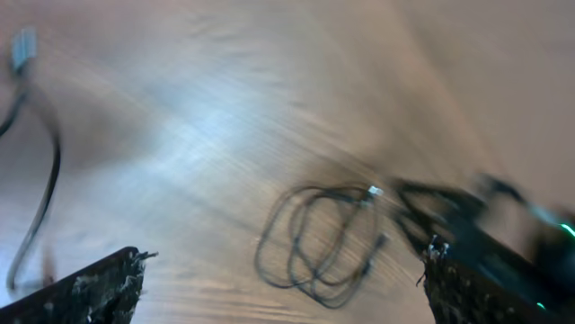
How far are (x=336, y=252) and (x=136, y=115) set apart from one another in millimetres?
388

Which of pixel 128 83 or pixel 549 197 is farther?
pixel 549 197

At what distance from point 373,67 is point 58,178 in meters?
0.468

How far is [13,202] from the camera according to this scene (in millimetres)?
285

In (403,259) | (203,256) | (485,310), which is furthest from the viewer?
(403,259)

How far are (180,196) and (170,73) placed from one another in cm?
14.9

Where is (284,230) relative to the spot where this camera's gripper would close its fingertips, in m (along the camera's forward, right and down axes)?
(0.362, -0.005, 0.073)

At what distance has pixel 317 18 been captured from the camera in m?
0.429

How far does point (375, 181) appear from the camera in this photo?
1.793ft

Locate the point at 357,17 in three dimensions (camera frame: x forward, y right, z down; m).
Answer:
(0.466, 0.110, -0.232)

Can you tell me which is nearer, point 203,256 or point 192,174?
point 192,174

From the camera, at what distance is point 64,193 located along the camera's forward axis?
30.5cm

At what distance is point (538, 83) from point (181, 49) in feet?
1.929

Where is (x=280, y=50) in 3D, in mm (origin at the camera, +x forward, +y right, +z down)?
(406, -11, -156)

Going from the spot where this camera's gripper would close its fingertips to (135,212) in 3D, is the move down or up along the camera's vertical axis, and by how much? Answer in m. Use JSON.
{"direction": "down", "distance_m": 0.026}

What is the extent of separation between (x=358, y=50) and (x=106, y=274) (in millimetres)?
482

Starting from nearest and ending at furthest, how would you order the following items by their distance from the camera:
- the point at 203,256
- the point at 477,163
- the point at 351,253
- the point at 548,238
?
the point at 548,238
the point at 203,256
the point at 351,253
the point at 477,163

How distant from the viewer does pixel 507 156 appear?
749 mm

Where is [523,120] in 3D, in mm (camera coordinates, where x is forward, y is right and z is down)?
(602, 490, -88)

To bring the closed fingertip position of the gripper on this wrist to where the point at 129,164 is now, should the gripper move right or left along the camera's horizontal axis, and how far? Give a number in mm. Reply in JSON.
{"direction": "left", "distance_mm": 180}

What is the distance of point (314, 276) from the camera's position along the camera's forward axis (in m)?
0.504

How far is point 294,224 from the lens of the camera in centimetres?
46.5

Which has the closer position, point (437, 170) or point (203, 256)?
point (203, 256)

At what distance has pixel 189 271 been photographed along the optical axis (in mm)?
388

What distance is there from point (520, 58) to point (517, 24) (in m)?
0.070

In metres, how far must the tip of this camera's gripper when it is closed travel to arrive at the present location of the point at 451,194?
0.298

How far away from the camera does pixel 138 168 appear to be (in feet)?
1.106
